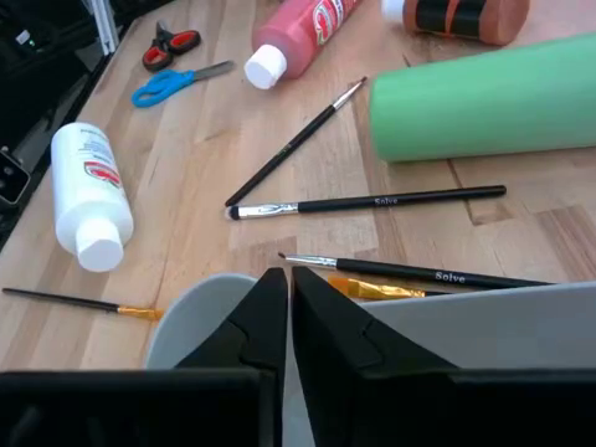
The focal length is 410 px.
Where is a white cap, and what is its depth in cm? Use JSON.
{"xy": [265, 66], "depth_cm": 31.6}
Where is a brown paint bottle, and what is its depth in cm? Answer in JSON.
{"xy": [488, 20], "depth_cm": 25.4}
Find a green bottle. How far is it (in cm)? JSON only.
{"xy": [560, 93], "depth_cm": 17.8}
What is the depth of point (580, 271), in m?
0.158
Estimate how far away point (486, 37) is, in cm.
26.0
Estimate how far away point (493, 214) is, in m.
0.190
